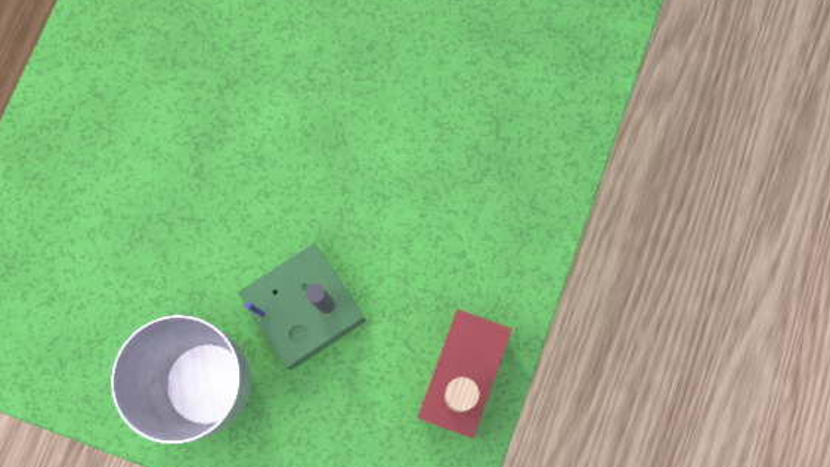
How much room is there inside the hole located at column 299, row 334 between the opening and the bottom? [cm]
0.4 cm.
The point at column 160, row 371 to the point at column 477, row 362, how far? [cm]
26.7 cm.
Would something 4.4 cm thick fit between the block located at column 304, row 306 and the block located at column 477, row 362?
Yes.
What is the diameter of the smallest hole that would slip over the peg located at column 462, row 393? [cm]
2.4 cm.
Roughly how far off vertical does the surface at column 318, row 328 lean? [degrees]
90°.
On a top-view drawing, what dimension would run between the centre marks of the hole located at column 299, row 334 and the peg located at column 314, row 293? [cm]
3.3 cm.
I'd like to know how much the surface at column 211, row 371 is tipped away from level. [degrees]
0°.
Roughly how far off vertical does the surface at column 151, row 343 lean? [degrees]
6°.
